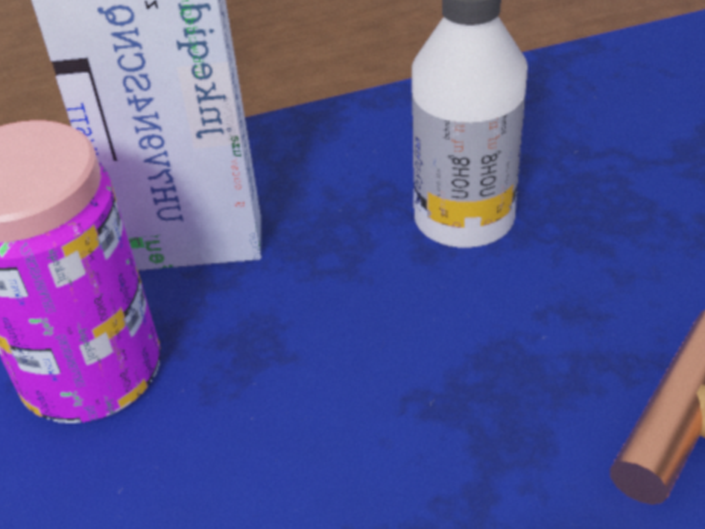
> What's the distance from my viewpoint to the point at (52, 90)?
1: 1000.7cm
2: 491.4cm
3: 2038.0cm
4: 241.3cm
4
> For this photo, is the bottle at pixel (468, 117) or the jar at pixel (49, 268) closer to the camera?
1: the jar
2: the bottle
1
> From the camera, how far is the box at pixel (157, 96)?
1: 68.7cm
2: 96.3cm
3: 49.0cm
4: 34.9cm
3
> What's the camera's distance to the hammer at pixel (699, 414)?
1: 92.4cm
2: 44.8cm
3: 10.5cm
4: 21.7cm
2
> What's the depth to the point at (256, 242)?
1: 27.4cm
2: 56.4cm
2
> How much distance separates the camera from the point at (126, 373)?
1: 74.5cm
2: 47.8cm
2
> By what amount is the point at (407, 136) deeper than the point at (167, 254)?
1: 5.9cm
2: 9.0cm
2
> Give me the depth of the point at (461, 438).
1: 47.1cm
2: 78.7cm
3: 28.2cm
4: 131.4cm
1
